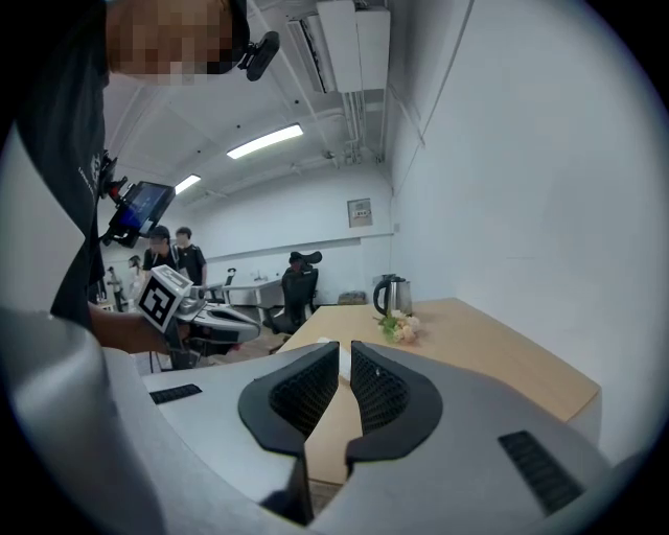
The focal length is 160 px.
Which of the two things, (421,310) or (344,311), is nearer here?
(421,310)

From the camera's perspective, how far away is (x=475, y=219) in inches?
26.98

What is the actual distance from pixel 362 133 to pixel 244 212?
10.225 ft

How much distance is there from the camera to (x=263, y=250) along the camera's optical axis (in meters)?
3.432

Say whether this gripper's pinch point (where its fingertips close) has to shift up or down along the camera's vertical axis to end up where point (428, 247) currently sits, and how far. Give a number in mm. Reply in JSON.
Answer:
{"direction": "up", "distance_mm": 264}

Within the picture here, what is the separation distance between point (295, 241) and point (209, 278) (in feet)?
10.327

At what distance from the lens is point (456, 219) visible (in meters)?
0.879

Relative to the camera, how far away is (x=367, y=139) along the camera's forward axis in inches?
90.68

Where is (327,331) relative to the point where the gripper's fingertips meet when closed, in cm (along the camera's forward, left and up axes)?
(63.7, 6.5, -25.8)

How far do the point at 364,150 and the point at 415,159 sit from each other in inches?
63.73

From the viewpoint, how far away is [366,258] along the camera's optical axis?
3.027 meters

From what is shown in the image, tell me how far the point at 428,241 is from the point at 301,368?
164.0cm

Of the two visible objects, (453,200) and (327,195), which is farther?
(327,195)

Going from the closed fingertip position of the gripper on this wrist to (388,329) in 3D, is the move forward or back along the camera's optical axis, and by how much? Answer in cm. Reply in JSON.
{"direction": "forward", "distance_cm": 53.3}

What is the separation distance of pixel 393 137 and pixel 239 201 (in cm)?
364.5

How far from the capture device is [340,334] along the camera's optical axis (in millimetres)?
701

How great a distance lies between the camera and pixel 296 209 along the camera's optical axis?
10.383 feet

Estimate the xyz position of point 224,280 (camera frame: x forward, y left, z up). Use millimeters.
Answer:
(3789, 3276, -336)

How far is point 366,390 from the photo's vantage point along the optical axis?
0.085 m

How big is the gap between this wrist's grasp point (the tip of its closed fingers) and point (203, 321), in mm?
208

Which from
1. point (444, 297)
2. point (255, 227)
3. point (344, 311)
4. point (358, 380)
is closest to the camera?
point (358, 380)

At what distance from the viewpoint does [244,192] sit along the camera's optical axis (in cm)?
333.6

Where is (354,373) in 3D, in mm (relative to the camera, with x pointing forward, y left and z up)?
(98, -9, -73)

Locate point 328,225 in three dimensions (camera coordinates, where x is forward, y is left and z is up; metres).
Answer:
(3.099, 0.272, 0.869)

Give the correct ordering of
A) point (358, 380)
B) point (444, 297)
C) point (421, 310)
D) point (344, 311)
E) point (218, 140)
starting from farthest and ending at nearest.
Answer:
point (218, 140)
point (444, 297)
point (344, 311)
point (421, 310)
point (358, 380)

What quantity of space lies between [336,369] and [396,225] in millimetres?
2977

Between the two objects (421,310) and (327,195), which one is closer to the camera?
(421,310)
